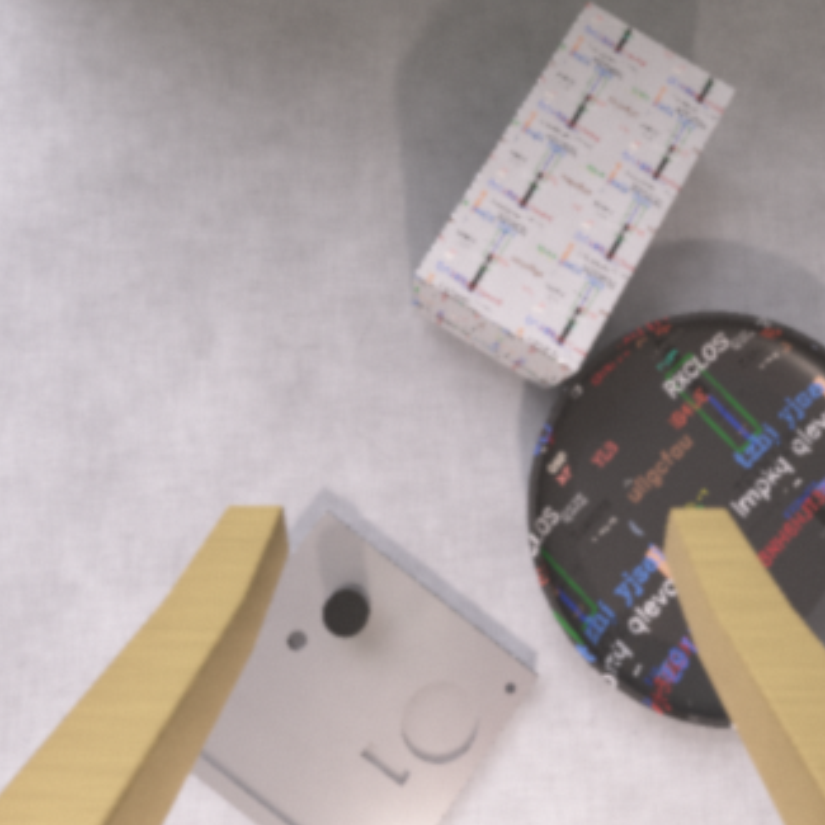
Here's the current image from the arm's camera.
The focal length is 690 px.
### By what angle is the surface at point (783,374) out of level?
25°

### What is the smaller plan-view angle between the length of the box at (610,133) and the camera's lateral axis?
59°

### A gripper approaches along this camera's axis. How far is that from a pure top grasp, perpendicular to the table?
5°

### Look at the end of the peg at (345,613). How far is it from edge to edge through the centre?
1 in

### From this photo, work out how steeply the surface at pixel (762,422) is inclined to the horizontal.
0°

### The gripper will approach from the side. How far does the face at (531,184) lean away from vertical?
90°

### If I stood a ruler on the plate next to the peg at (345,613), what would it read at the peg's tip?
1 in

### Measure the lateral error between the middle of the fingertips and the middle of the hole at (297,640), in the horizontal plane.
4 in

